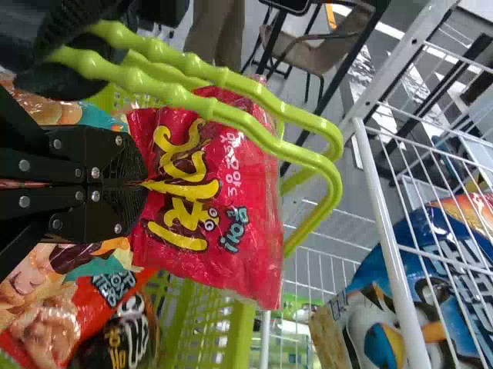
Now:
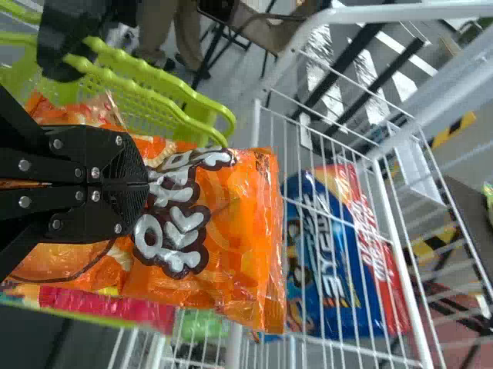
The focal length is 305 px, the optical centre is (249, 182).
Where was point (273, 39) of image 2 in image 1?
[315, 61]
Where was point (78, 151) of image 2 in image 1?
on the gripper
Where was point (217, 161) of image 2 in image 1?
moved
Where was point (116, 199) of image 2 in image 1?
on the gripper
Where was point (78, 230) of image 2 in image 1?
on the gripper
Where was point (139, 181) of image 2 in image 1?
on the gripper
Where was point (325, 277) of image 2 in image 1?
out of view
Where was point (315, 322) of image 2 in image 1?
out of view
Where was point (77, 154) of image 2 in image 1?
on the gripper
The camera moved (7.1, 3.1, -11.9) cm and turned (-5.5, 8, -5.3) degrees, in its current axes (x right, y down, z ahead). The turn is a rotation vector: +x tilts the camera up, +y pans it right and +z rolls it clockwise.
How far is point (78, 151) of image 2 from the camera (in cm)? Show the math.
Match in image 1: it moves with the camera, so can't triangulate
Depth by eye ≈ 12.3 cm
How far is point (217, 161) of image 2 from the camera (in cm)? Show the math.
Match in image 1: it moved, so can't triangulate
Depth by eye ≈ 23.3 cm
